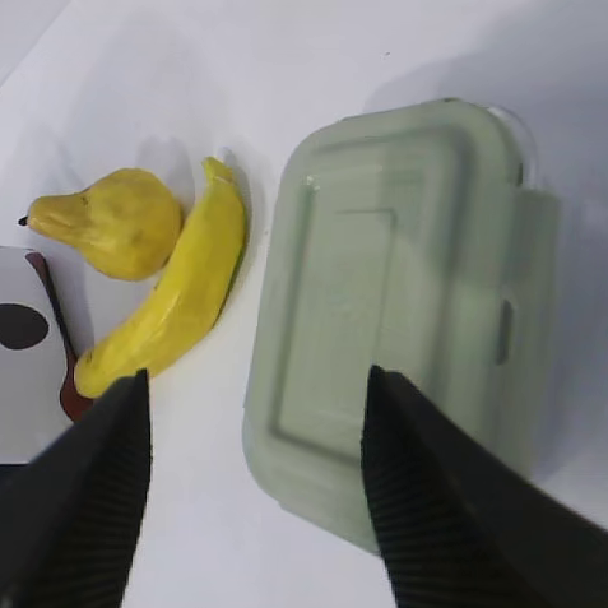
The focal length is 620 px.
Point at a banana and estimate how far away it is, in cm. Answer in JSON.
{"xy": [175, 296], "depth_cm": 34.5}
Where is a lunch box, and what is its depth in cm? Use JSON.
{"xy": [397, 320], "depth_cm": 19.7}
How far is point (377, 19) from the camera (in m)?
0.311
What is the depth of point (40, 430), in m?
0.423
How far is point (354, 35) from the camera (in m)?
0.322
